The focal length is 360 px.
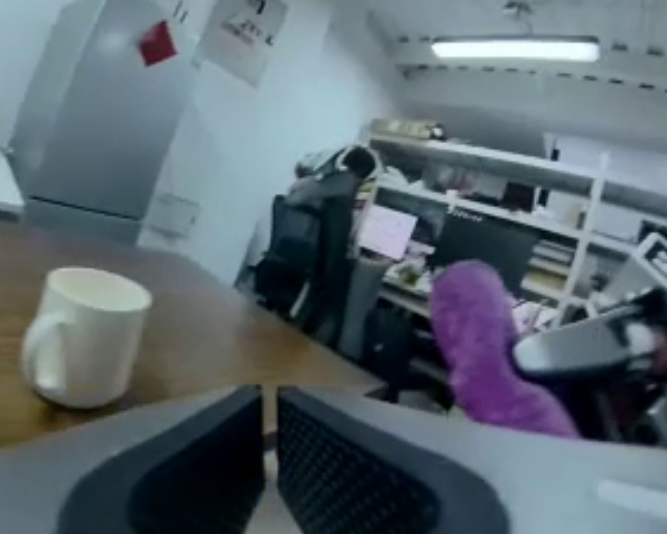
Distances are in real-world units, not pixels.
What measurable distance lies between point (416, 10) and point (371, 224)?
1983 mm

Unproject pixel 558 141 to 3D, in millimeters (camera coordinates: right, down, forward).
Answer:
(2282, -1163, 3239)

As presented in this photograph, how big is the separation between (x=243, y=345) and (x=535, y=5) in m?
3.169

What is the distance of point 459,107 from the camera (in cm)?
351.2

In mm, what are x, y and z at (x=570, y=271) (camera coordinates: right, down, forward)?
(1647, 71, 2360)

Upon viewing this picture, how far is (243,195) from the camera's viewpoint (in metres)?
2.298

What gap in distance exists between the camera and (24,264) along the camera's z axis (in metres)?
0.403

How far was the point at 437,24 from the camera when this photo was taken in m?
2.879

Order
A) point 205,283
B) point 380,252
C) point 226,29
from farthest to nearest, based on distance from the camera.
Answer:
point 380,252, point 226,29, point 205,283

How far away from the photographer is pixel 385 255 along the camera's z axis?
2.874m

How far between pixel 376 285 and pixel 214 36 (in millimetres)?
1604

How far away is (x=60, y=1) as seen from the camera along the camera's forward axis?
111.9 cm

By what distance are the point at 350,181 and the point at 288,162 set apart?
1.277 m

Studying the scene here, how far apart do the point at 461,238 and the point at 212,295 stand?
2138mm

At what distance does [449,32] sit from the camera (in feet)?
9.579

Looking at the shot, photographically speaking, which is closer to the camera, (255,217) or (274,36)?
(274,36)

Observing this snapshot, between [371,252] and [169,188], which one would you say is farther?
[371,252]

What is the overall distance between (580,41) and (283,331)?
2614 mm

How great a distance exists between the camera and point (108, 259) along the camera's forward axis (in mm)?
594

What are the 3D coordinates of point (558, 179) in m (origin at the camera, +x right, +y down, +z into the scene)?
(1.813, -0.639, 2.651)

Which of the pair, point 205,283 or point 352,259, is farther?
point 352,259

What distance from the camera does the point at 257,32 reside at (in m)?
1.875

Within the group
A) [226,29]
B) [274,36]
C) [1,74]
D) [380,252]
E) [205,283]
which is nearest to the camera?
[205,283]
